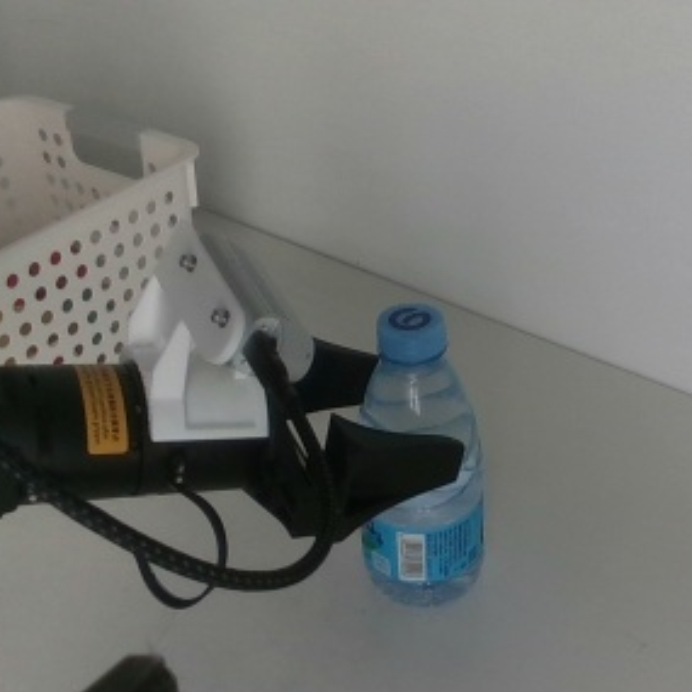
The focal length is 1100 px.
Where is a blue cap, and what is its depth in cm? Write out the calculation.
Position in the image: (411, 326)
Edges: (377, 333), (445, 333)
Size in the image = 445 - 377 = 68 px
True size ≈ 3.0 cm
Distance = focal length × true size / size in the image = 1100 × 3.0 / 68 = 48.5 cm
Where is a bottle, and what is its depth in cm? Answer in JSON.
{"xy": [421, 542], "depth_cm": 52.6}
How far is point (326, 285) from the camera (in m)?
0.850
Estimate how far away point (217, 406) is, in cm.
43.7
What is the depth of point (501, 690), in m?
0.538
